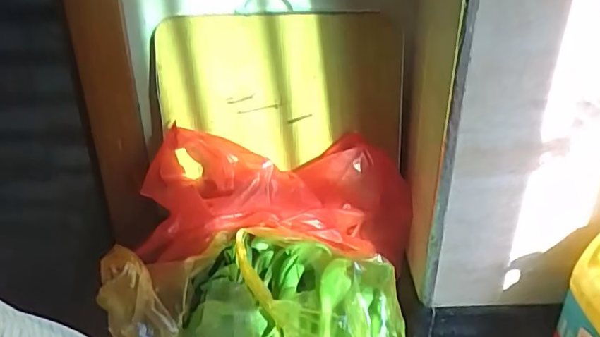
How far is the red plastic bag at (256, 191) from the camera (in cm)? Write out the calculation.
Opposite edges: (141, 193), (410, 202)
Physical size ≈ 32.2 cm
Apparent size = √((410 - 141)² + (202 - 193)²) = 269 px
Focal length ≈ 540 px
Distance from the camera = focal length · physical size / apparent size = 540 · 32.2 / 269 = 64.6 cm
